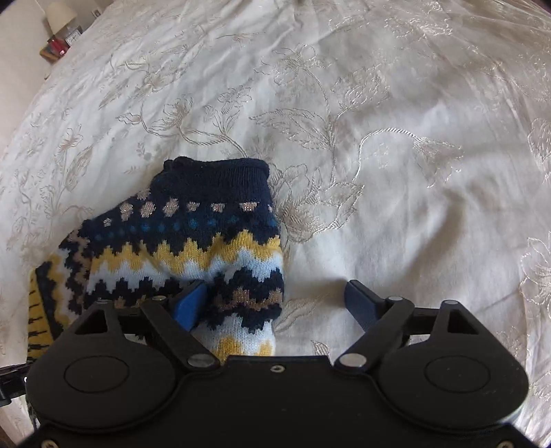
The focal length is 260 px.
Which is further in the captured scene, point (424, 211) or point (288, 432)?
point (424, 211)

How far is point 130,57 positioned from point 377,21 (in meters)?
0.371

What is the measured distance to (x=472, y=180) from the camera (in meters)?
0.132

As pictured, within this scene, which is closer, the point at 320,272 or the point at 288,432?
the point at 288,432

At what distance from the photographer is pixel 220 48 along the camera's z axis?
0.781 ft

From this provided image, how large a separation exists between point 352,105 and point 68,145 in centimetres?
34.4

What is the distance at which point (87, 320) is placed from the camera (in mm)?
68

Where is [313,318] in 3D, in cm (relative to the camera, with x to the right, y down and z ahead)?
(1.7, 4.7, 12.6)

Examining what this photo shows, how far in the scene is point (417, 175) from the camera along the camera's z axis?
142mm

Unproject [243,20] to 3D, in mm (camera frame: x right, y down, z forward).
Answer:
(-48, -272, 253)

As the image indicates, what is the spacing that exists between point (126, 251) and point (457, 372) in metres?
0.179

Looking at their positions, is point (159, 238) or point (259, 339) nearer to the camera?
point (259, 339)

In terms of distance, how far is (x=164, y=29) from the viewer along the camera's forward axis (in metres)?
0.321

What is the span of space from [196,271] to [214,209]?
39 millimetres

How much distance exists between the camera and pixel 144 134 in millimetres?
210

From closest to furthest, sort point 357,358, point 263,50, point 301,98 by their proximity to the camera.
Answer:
point 357,358, point 301,98, point 263,50

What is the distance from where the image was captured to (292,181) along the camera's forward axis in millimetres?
156

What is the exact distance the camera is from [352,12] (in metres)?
0.224

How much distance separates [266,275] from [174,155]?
0.423 feet

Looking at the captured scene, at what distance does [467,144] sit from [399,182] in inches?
2.70

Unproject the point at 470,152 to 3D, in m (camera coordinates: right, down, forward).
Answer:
(0.134, -0.053, 0.137)

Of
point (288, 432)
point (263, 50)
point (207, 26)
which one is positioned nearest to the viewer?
point (288, 432)

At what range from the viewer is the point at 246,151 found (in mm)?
176
